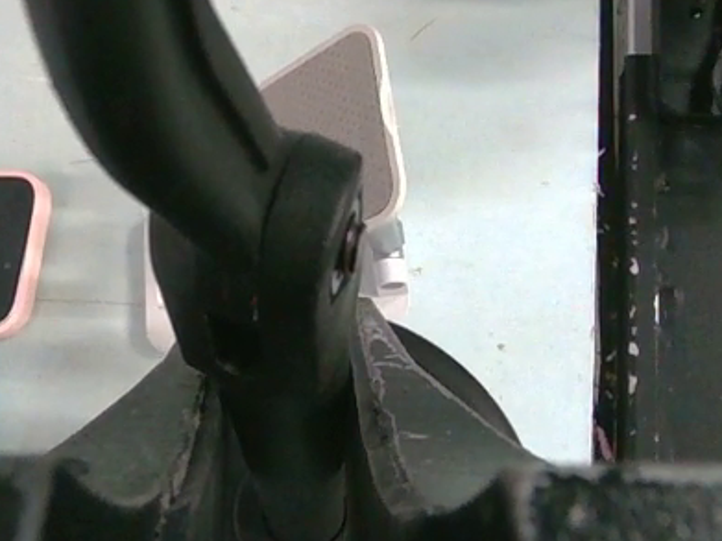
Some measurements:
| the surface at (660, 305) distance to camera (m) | 0.32 |
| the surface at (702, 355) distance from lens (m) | 0.31 |
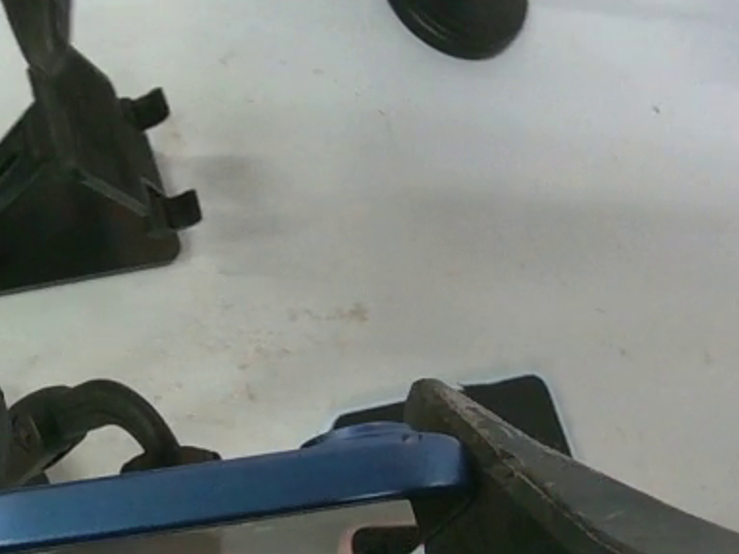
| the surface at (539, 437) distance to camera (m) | 0.49 |
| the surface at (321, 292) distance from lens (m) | 0.46 |
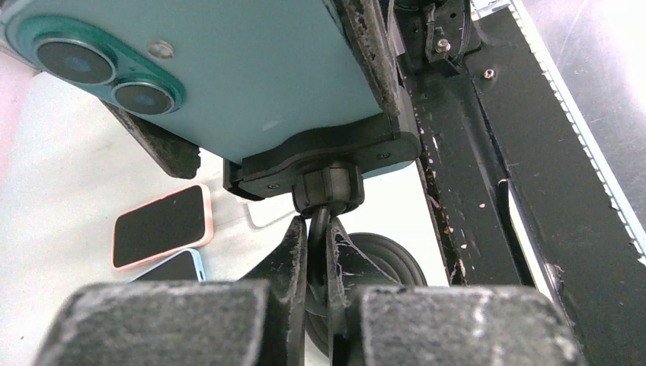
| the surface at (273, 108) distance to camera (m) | 0.11 |
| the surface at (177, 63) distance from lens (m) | 0.09 |
